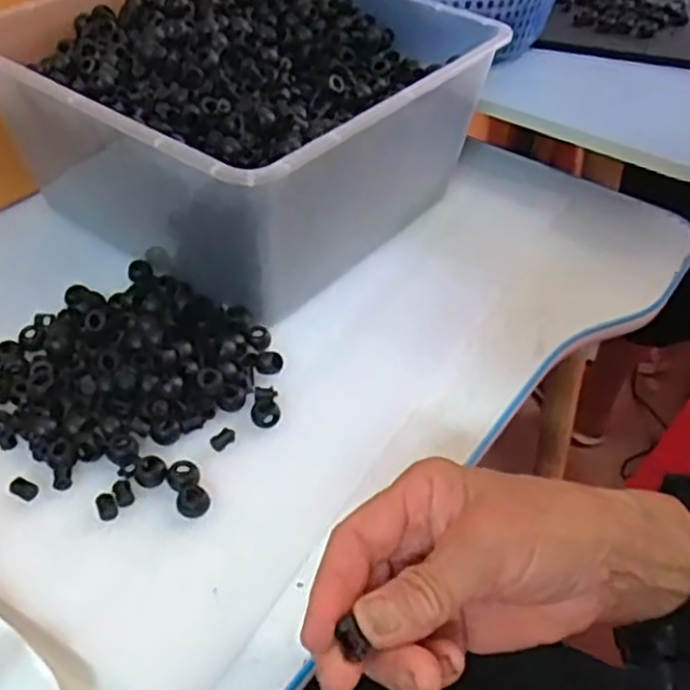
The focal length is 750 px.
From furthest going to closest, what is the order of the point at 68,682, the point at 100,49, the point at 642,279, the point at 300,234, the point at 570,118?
1. the point at 570,118
2. the point at 642,279
3. the point at 100,49
4. the point at 300,234
5. the point at 68,682

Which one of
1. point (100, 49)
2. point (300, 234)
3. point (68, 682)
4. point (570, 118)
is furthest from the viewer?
point (570, 118)

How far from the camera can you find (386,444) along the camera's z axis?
18.42 inches

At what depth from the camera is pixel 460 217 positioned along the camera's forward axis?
630 millimetres

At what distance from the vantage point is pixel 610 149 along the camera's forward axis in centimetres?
62.2

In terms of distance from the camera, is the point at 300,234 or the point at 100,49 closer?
the point at 300,234

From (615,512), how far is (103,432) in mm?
286

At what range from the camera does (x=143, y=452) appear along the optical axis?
1.428 ft

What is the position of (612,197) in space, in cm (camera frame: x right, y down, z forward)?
(24.7, -13.6, 67.8)

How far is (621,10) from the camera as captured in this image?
2.679 ft

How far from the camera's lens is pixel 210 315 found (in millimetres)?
516

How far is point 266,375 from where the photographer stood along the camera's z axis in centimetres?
48.1

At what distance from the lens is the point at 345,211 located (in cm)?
50.1

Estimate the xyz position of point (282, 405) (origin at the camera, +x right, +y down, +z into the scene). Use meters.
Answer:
(-0.039, 0.038, 0.467)

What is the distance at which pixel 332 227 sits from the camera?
0.501 m

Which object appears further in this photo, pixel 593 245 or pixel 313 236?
pixel 593 245

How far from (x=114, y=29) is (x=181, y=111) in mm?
135

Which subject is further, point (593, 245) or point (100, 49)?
point (593, 245)

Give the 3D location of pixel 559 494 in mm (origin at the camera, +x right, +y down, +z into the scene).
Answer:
(86, 60, 295)

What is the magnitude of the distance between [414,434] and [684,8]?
0.680 metres

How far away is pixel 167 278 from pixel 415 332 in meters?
0.185

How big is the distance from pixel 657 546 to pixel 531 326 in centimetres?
27.5

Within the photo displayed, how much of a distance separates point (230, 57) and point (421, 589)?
419mm
